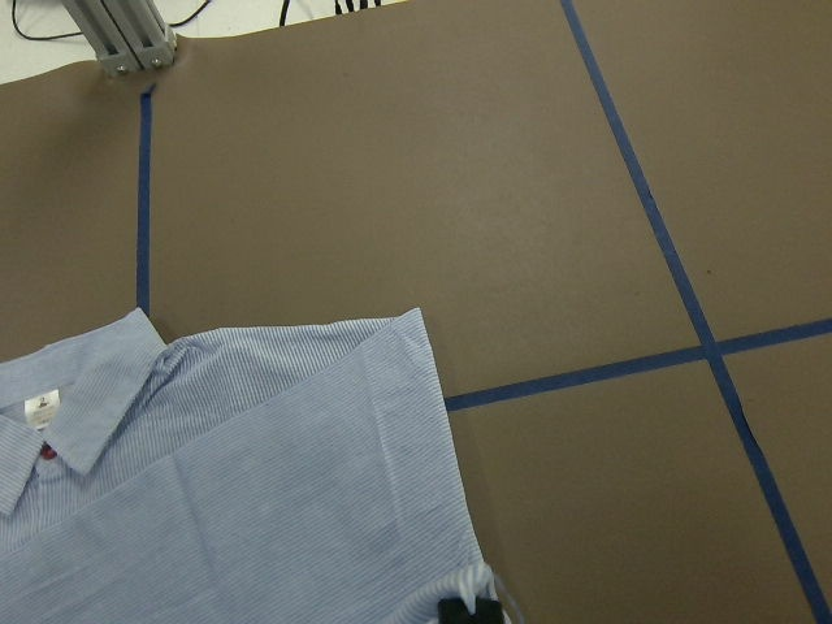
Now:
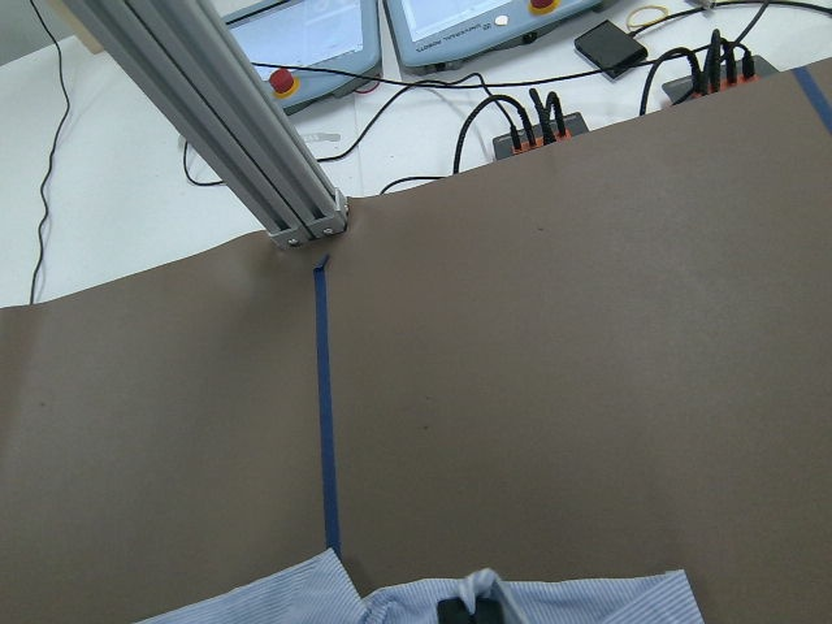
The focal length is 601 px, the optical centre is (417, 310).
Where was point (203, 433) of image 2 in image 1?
[22, 227]
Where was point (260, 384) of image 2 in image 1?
[82, 188]
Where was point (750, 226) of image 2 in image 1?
[502, 82]
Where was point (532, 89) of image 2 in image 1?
out of view
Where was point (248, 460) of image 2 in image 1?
[67, 248]
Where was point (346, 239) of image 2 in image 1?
[173, 72]
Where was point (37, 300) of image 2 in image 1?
out of view
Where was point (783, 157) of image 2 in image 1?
[533, 36]
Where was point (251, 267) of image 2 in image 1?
[79, 91]
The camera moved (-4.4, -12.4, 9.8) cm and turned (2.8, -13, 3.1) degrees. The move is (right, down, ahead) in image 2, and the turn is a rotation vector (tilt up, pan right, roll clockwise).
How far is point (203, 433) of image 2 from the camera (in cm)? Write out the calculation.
Same point in image 1: (22, 227)
Lens distortion: small
Without the rotation = (22, 227) rotated by (-2.8, 13, -3.1) degrees = (193, 280)
Disparity in y = 280 − 433 = -153 px
Pixels from centre = 280 − 310 = -30 px
Depth = (focal length × move down − pixels from centre × move ahead) / disparity = (601 × (-12.4) − (-30) × 9.8) / (-153) = (-7452.4 − (-294)) / (-153) = -7158.4 / (-153) = 46.8 cm
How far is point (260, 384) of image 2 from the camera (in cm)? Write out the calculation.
Same point in image 1: (82, 188)
Lens distortion: small
Without the rotation = (82, 188) rotated by (-2.8, 13, -3.1) degrees = (240, 241)
Disparity in y = 241 − 384 = -143 px
Pixels from centre = 241 − 310 = -69 px
Depth = (focal length × move down − pixels from centre × move ahead) / disparity = (601 × (-12.4) − (-69) × 9.8) / (-143) = (-7452.4 − (-676.2)) / (-143) = -6776.2 / (-143) = 47.4 cm
